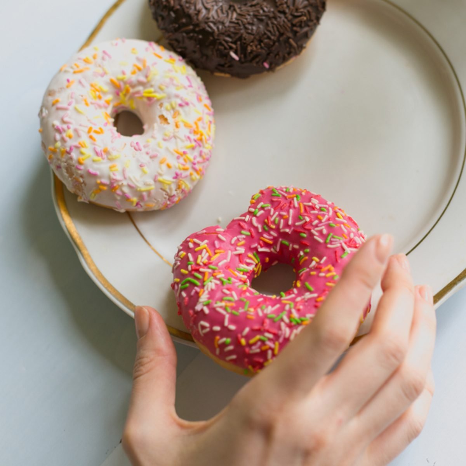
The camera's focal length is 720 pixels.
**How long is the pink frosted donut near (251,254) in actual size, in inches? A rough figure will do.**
roughly 3in

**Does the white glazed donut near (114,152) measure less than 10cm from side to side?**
yep

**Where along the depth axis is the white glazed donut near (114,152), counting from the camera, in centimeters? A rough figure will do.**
roughly 32cm

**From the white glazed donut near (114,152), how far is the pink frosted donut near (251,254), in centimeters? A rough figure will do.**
roughly 8cm

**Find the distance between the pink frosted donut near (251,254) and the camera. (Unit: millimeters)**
roughly 316mm

